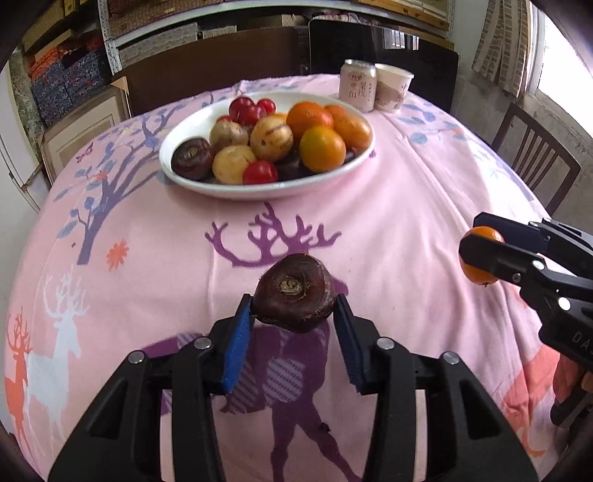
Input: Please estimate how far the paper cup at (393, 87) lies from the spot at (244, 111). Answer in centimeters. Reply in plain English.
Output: Straight-line distance, the paper cup at (393, 87) to the spot at (244, 111): 25.6 centimetres.
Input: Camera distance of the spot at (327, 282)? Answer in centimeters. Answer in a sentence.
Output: The camera sees the spot at (327, 282) at a depth of 11.5 centimetres.
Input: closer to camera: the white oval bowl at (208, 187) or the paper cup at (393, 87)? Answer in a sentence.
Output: Between the white oval bowl at (208, 187) and the paper cup at (393, 87), the lens is nearest to the white oval bowl.
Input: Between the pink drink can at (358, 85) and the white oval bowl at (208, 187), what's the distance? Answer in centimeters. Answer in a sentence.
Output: The straight-line distance between the pink drink can at (358, 85) and the white oval bowl at (208, 187) is 30.1 centimetres.
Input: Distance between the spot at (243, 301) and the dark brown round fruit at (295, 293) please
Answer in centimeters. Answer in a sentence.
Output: The 3D distance between the spot at (243, 301) and the dark brown round fruit at (295, 293) comes to 2.7 centimetres.
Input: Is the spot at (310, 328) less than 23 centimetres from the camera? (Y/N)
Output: Y
